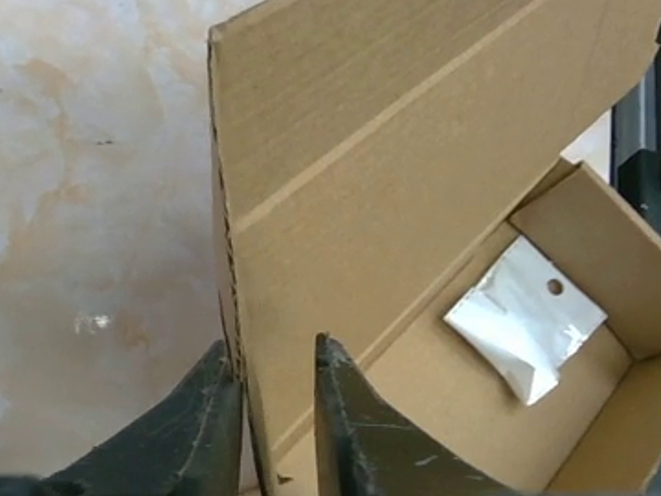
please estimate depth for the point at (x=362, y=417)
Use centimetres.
10.0 centimetres.

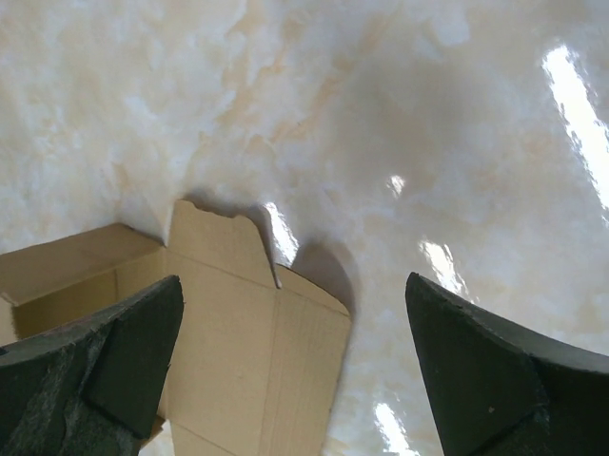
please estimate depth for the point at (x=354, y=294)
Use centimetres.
21.7 centimetres.

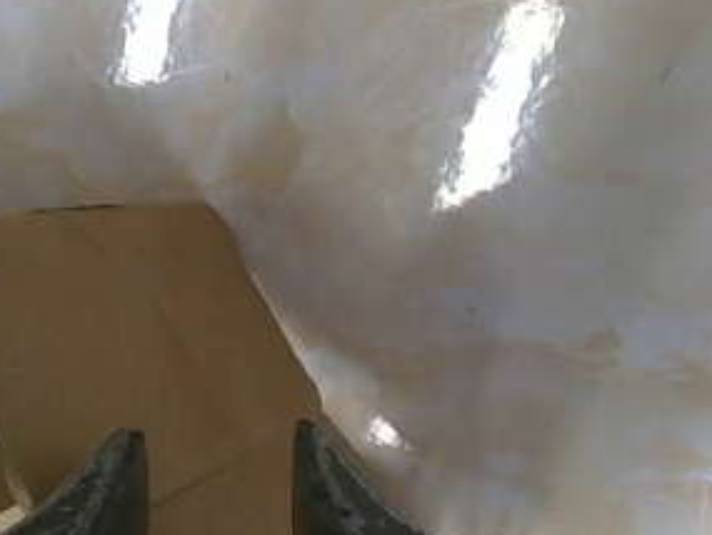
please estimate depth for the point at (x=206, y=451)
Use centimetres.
17.7 centimetres.

